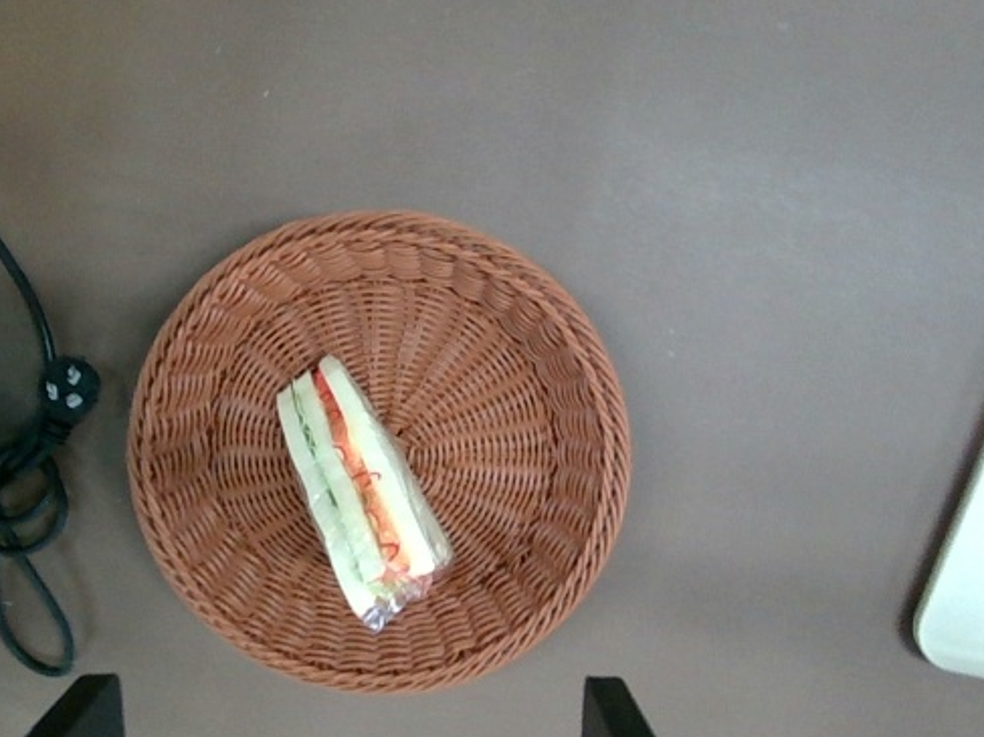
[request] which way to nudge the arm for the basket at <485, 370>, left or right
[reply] right
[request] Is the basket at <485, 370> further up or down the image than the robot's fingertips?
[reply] up
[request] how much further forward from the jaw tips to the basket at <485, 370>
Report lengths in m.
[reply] 0.327
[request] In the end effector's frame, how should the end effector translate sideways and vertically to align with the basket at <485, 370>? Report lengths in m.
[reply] right 0.056 and up 0.039
